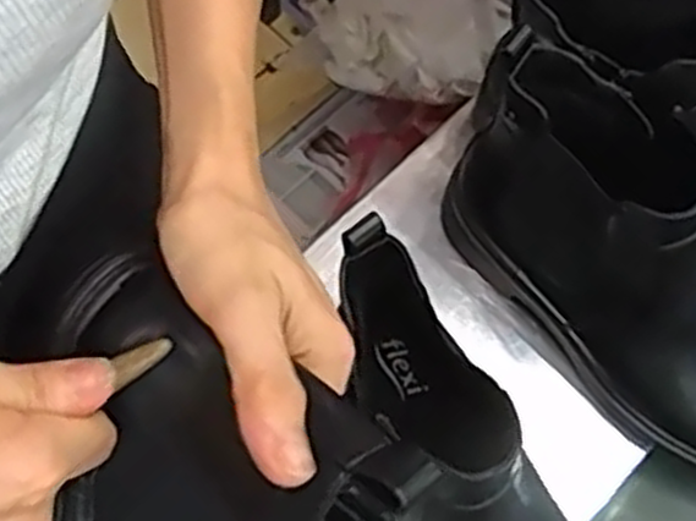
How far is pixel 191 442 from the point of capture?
1.039ft

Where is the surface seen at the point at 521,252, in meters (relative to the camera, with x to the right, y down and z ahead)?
(0.100, -0.006, 0.537)

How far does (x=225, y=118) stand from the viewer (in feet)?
1.062

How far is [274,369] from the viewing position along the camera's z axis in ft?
0.931

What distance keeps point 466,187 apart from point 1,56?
37.4 cm

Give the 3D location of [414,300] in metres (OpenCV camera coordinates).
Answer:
(0.029, 0.016, 0.416)

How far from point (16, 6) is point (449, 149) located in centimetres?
44.1

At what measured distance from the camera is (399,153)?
1.376 meters

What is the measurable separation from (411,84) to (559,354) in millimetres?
612

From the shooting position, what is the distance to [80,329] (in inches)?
12.91

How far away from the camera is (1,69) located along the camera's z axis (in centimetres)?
21.9

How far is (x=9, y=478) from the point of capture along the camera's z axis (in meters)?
0.270

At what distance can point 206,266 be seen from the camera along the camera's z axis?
29.7 centimetres

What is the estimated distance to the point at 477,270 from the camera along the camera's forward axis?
0.591 metres

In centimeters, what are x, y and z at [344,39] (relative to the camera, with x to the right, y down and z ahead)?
(-0.5, -28.7, 115.1)
